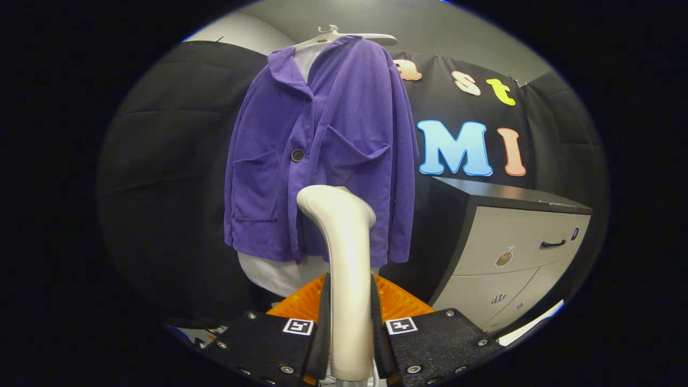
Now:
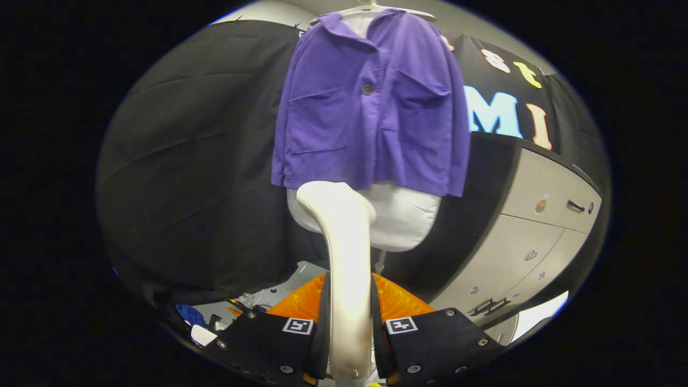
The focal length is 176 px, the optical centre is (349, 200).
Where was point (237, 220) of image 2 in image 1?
[206, 263]
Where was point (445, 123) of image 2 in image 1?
[381, 190]
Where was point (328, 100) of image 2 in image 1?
[264, 165]
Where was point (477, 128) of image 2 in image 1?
[442, 168]
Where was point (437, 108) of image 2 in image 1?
[372, 173]
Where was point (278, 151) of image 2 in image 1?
[227, 213]
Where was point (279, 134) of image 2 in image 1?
[226, 196]
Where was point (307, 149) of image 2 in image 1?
[248, 217]
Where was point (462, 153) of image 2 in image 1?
[405, 218]
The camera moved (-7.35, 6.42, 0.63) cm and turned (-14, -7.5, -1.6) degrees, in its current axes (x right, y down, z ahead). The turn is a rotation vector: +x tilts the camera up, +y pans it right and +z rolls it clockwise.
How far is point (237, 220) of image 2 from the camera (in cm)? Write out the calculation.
Same point in image 1: (206, 263)
Lens distortion: too large to triangulate
Depth by eye ≈ 81.4 cm
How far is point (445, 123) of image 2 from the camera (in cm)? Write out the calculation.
Same point in image 1: (381, 190)
Lens distortion: too large to triangulate
Depth by eye ≈ 23.0 cm
